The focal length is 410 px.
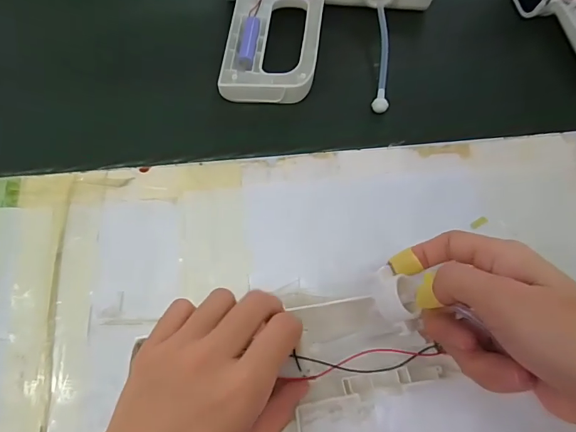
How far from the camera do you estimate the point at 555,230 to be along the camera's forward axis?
345 mm

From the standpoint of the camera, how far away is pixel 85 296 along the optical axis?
0.30 meters

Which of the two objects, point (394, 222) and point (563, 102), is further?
point (563, 102)

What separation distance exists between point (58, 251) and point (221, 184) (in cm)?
14.0

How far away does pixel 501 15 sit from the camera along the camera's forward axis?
0.45 m

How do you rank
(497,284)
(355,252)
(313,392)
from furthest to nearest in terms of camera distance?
(355,252) > (313,392) > (497,284)

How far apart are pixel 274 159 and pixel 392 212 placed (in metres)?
0.11

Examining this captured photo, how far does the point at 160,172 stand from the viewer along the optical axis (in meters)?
0.34

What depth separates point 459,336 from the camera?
225 mm

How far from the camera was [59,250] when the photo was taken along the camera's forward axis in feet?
1.01

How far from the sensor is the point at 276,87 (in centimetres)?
37.1

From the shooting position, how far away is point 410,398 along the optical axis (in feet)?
0.96

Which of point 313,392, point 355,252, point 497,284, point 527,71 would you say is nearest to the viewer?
point 497,284

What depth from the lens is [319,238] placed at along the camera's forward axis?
32.5cm

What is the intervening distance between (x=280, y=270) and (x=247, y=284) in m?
0.03

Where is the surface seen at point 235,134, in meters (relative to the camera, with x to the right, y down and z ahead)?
(-0.052, -0.079, 0.391)

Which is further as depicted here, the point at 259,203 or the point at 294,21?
the point at 294,21

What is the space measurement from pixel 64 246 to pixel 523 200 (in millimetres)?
372

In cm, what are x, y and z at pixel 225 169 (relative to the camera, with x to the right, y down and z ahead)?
(-5.3, -4.0, 34.1)

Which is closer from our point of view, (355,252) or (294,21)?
(355,252)

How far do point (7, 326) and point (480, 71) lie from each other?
48.5cm

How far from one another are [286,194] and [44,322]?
0.21 metres

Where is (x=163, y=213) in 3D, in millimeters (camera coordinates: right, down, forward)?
(-101, -2, 321)
